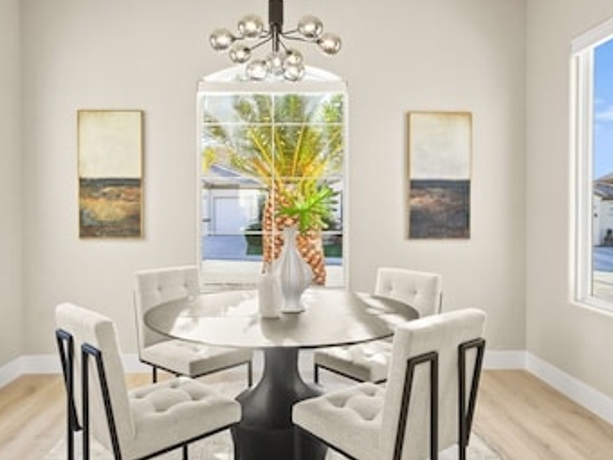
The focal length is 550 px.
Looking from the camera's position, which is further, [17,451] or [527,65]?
[527,65]

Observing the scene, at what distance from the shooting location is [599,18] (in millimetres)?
3464

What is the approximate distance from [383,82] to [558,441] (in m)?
2.72

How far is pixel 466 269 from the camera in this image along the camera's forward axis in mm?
4427

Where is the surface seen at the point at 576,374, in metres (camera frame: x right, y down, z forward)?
(1.78, 0.95, 3.77)

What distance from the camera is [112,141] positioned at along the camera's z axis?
4180mm

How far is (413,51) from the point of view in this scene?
432 cm

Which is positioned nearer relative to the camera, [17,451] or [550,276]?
[17,451]

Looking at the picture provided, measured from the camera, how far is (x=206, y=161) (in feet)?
14.3

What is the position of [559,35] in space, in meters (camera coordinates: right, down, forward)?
(1.77, -1.37, 3.91)

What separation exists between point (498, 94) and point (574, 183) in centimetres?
97

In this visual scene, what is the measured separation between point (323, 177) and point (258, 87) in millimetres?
881

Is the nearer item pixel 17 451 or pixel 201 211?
pixel 17 451

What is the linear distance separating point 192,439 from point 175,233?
2332 millimetres

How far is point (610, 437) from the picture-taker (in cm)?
320

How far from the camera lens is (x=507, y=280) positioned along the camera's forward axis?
4.45m

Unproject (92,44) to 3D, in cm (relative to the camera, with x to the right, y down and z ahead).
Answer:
(-165, -144, 415)

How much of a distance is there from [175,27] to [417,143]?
208 centimetres

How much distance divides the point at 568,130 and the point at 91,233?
3.55 metres

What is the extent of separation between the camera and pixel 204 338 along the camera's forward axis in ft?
7.24

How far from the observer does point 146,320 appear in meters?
2.50
